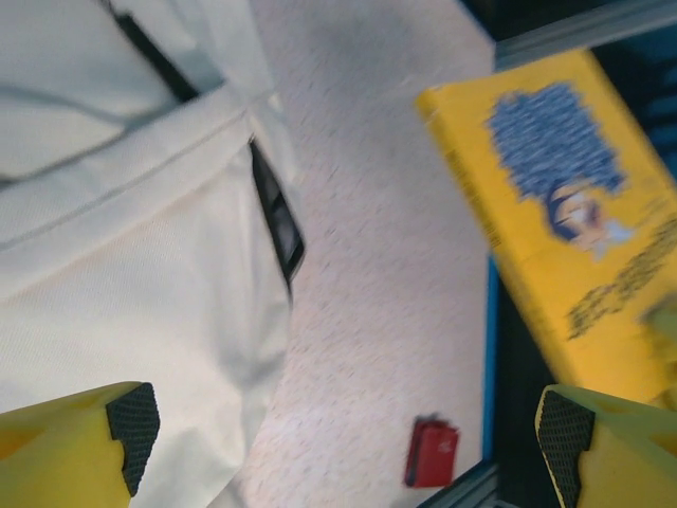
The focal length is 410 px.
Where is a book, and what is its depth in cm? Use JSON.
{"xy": [563, 179], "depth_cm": 24.4}
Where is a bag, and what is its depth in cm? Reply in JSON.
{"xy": [151, 243], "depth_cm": 20.2}
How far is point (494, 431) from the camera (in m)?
0.711
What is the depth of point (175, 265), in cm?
21.5
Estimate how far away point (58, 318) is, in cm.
18.2
